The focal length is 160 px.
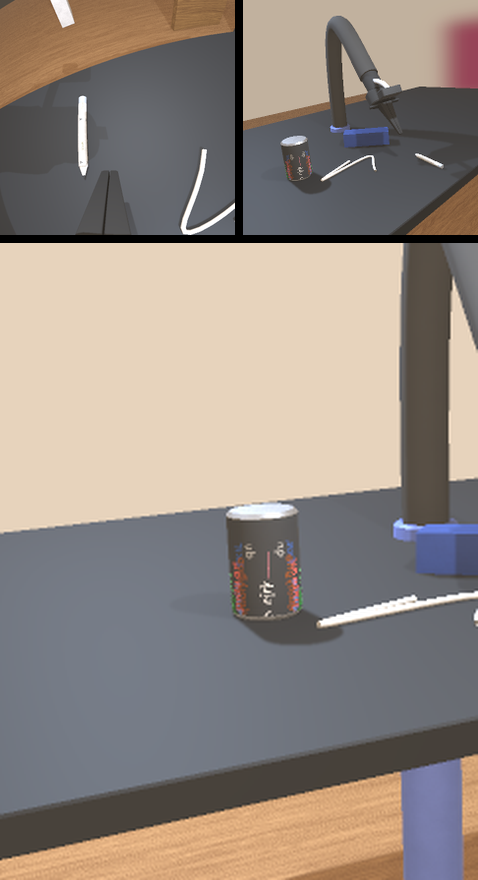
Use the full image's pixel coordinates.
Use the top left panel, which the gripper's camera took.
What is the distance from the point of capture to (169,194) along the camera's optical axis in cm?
16.8

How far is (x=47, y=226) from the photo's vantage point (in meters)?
0.167

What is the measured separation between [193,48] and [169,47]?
0.047 m

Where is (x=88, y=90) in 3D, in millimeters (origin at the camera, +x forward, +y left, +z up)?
(243, 44, 42)

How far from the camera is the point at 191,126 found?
197mm

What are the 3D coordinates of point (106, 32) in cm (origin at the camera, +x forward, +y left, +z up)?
(133.7, 11.2, 78.5)

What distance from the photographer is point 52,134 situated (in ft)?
0.725

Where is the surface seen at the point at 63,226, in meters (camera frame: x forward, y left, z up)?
(0.166, 0.072, -0.141)

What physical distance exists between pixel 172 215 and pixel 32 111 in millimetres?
257

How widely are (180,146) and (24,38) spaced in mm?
2116

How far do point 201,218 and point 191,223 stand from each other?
0.045 ft

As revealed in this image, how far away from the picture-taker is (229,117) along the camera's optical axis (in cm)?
19.3

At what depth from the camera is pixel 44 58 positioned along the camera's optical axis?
4.332ft

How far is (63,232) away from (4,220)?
0.113 m

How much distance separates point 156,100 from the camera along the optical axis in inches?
8.64

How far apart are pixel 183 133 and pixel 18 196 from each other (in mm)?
256

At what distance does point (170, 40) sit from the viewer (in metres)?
1.194

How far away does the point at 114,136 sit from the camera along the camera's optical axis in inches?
8.16
